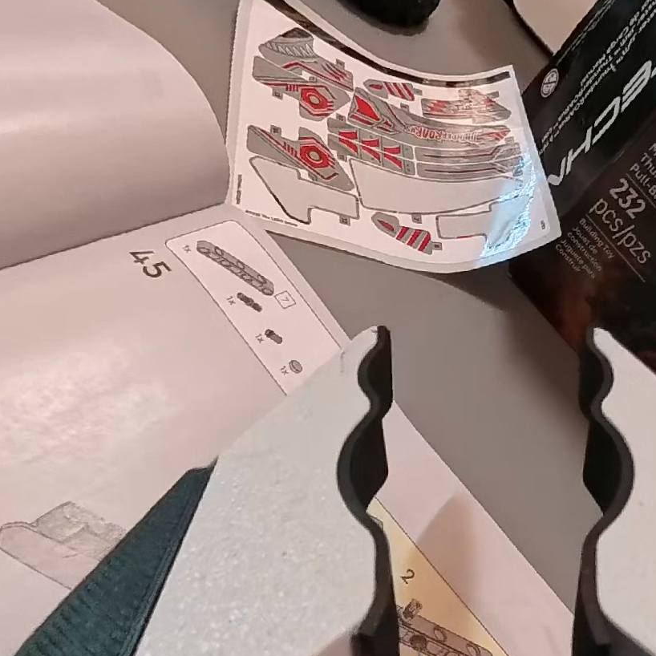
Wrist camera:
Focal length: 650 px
Of the sticker sheet at 382,154 and the spot at 411,14, which sits deeper in the scene?
The farther one is the spot at 411,14.

Of the spot at 564,501 and the spot at 256,631, which sits deeper in the scene?
The farther one is the spot at 564,501.

Of the spot at 350,126 and the spot at 625,317, which sits deeper in the scene?
The farther one is the spot at 350,126.

Of the spot at 524,176 and the spot at 180,189, which sits deeper in the scene?
The farther one is the spot at 524,176.

